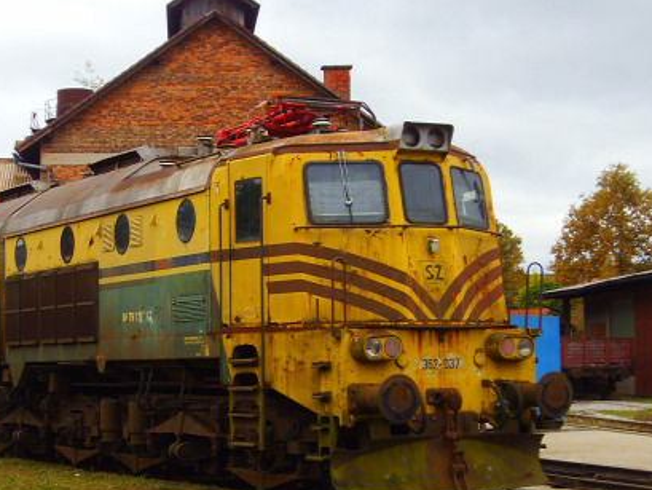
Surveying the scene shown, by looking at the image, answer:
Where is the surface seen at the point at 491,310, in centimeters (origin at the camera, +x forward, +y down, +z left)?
(1078, 67, -170)

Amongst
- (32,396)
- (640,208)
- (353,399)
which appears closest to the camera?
(353,399)

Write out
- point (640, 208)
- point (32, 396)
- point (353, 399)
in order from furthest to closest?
point (640, 208) > point (32, 396) > point (353, 399)

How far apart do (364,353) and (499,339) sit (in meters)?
1.59

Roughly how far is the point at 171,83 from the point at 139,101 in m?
1.18

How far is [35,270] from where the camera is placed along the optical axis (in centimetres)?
1428

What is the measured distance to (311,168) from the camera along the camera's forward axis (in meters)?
10.3

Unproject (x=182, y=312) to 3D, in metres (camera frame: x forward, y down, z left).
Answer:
(11.38, 0.74, 1.58)

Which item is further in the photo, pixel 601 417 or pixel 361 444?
pixel 601 417

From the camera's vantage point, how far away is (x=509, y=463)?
10.2 meters

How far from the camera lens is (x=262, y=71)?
33.8 meters

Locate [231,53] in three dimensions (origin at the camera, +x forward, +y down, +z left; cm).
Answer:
(3359, -619, 305)

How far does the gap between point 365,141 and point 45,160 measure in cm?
2415

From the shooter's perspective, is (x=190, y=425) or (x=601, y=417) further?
(x=601, y=417)

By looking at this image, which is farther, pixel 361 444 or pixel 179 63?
pixel 179 63

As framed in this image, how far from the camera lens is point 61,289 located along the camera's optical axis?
44.6 feet

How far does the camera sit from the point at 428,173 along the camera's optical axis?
10594 mm

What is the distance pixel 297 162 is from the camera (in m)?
10.3

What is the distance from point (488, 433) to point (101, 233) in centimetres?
562

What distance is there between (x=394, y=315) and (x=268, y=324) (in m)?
1.27

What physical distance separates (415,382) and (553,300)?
3259 centimetres

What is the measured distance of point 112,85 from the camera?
32756 millimetres

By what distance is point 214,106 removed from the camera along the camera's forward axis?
1312 inches
